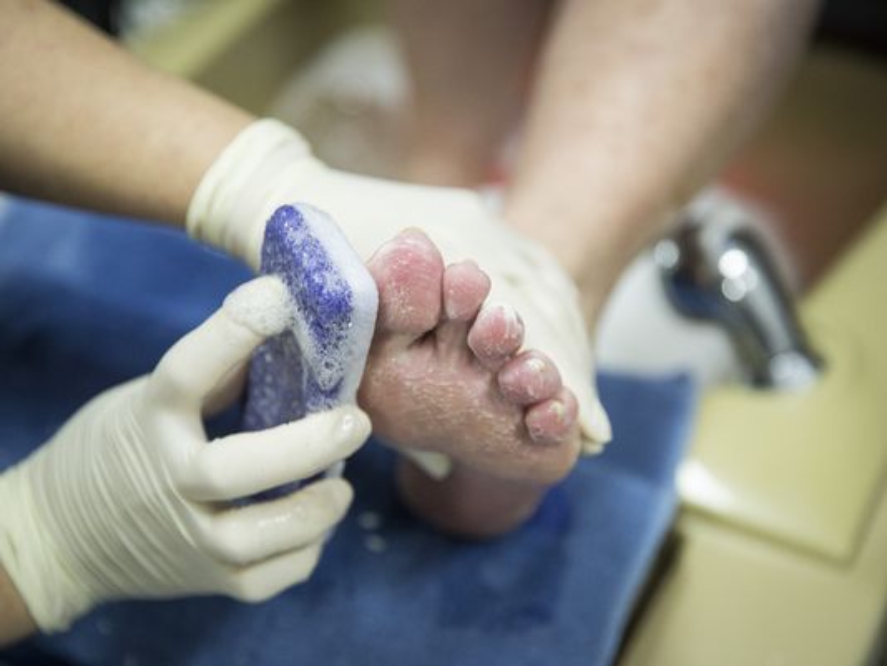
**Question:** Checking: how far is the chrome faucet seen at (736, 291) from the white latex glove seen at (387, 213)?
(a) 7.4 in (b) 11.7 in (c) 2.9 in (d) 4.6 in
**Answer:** b

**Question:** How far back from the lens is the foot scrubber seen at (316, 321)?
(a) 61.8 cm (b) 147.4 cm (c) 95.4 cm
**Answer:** a

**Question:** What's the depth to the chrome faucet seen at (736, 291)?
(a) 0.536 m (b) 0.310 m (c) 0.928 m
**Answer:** c

